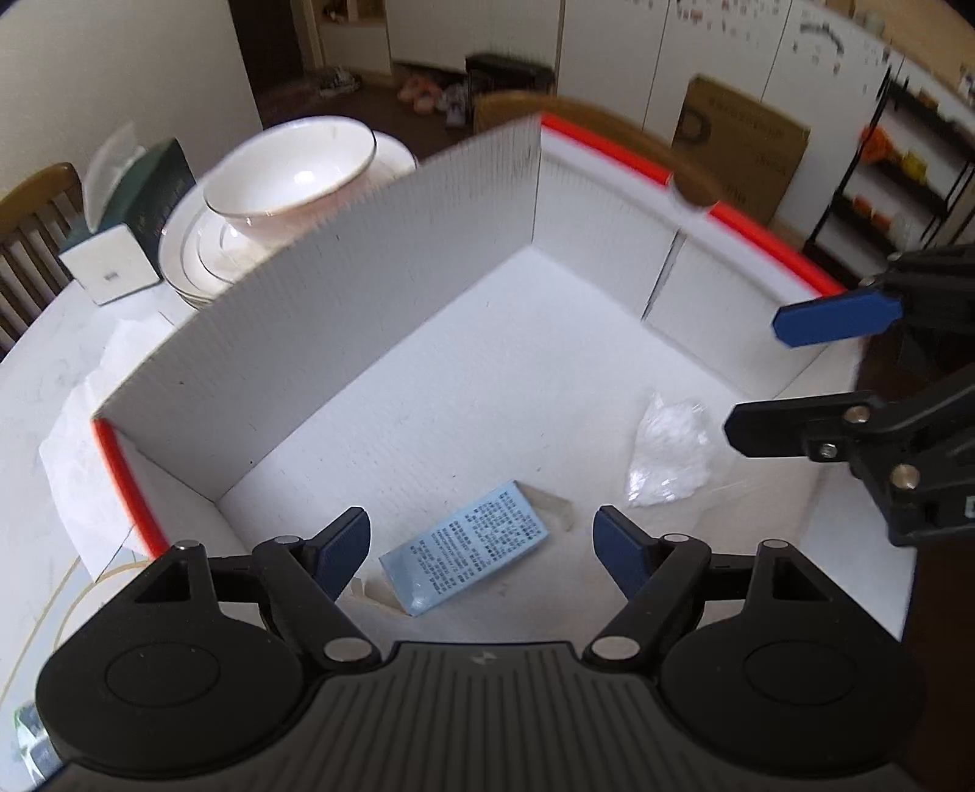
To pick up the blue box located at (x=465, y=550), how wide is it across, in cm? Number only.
3.1
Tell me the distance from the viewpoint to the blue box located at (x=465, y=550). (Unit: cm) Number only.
18.7
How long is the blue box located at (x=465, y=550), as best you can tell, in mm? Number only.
70
